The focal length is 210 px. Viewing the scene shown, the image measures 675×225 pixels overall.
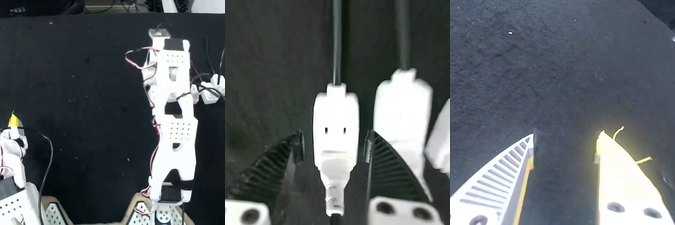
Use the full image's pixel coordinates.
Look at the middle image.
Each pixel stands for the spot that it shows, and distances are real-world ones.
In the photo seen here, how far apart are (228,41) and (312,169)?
0.110 meters

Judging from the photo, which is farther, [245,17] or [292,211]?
[292,211]

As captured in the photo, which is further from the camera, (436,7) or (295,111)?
(295,111)

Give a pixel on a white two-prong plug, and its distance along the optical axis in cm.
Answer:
(335, 126), 13.1 cm

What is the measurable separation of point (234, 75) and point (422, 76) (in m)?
0.118

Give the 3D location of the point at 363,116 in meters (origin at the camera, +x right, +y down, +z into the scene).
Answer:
(0.018, 0.003, 0.148)

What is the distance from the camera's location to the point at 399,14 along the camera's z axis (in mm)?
116

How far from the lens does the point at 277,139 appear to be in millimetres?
157

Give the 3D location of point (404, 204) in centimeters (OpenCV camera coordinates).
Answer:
(2.4, 3.3, 7.8)

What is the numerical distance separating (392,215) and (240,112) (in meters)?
0.118

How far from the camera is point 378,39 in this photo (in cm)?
12.3

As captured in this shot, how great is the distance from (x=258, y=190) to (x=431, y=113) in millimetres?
117

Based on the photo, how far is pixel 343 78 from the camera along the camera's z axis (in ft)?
0.443

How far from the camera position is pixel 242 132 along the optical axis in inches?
6.06

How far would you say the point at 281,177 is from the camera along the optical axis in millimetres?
91

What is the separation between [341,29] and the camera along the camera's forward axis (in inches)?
4.79

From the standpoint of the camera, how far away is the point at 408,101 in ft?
0.429
